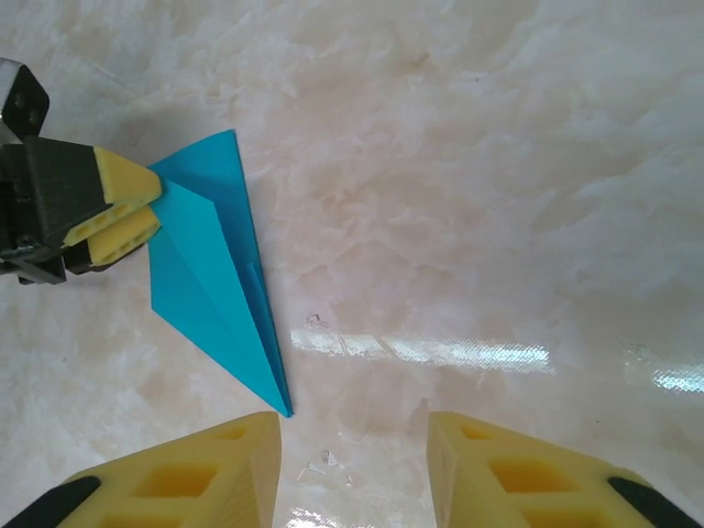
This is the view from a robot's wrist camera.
Tell me: the point at (284, 156) or the point at (444, 118), which is nearer the camera? Tell me briefly. Answer: The point at (444, 118).
Tell me: the point at (525, 144) or the point at (188, 317), which is nearer the camera? Tell me briefly. Answer: The point at (525, 144).
Tell me: the point at (217, 118) or the point at (638, 410), which is nearer the camera? Tell me briefly. Answer: The point at (638, 410).
How far into the scene is the point at (19, 432), counting from the camera? No need to be exact. Tell me briefly. Answer: Estimated at 340 mm.
Taking depth into account, what's the distance between the point at (217, 118) and the point at (188, 317)? No need to be exact. Tell me briefly. Answer: Estimated: 139 mm.
The point at (284, 156) from the point at (19, 432), distance? No need to be exact. Tell me briefly. Answer: About 307 mm, straight-line.
Judging from the image, how far is the point at (525, 144) from the point at (444, 118)? No need to be exact. Tell me briefly. Answer: Close to 44 mm.
